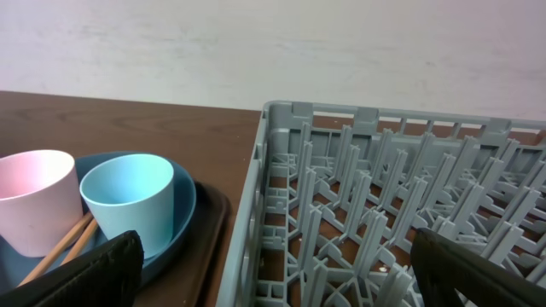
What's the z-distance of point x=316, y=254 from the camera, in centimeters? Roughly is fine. 29 centimeters.
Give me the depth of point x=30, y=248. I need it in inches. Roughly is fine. 10 inches.
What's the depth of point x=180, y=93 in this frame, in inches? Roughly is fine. 24 inches.
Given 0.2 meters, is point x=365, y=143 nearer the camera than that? No.
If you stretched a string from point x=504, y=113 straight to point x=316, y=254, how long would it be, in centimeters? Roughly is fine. 58 centimeters.
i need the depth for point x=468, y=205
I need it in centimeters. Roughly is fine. 32 centimeters.
